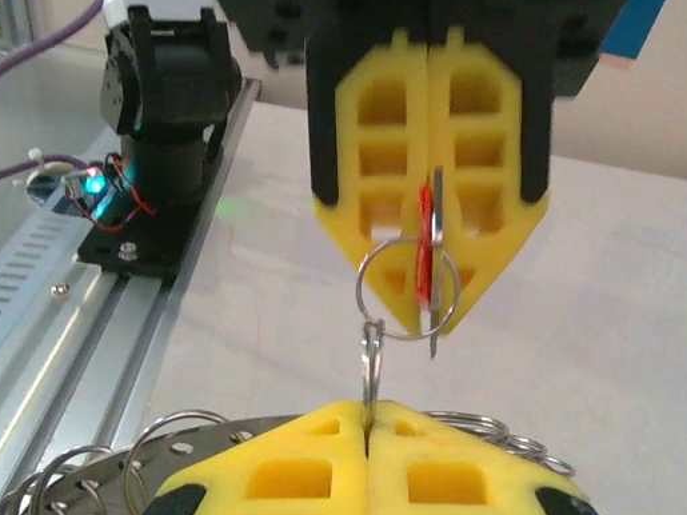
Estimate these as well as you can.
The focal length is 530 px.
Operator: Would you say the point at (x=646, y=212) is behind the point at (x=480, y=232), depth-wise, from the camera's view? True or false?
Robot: True.
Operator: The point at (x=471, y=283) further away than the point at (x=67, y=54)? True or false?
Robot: False.
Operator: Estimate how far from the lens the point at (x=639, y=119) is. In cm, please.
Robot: The distance from the camera to the point at (x=639, y=119) is 72.9 cm.
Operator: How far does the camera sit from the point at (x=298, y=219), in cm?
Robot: Along the camera's viewing axis, the point at (x=298, y=219) is 46.2 cm out.
